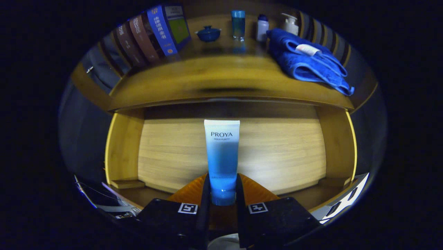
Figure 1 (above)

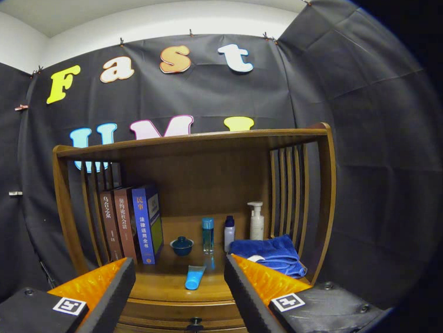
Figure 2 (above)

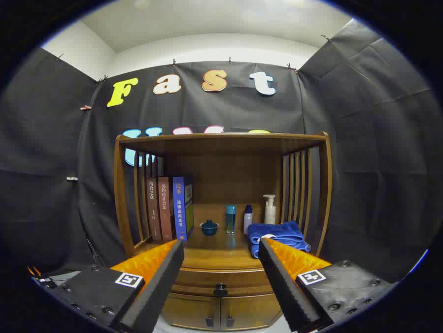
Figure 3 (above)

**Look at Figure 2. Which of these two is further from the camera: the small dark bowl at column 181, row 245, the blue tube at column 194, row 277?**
small dark bowl

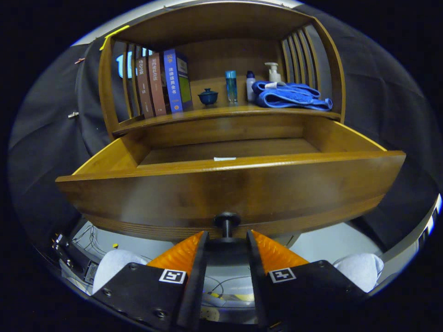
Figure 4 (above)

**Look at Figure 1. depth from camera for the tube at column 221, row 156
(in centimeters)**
11.4

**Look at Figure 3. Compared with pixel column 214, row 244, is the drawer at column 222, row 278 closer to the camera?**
Yes

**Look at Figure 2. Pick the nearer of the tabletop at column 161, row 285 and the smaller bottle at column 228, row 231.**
tabletop

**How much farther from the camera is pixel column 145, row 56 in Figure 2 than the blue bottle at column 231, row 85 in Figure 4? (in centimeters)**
48.3

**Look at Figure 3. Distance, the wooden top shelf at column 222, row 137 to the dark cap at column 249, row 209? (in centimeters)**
36.4

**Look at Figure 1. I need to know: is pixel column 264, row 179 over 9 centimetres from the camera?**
Yes

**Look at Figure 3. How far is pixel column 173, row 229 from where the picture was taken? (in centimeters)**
51.3

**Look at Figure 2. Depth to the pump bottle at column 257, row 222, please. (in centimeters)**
58.5

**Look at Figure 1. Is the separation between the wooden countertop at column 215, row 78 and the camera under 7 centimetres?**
No

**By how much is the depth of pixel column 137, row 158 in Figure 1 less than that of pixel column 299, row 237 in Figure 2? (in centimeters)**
21.9

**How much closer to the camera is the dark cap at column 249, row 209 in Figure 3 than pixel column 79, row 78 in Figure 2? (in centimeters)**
26.4

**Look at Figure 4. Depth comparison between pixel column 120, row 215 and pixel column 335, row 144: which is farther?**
pixel column 335, row 144

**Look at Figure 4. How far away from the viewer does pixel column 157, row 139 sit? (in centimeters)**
41.1

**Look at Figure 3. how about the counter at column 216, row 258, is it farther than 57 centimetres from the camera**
No

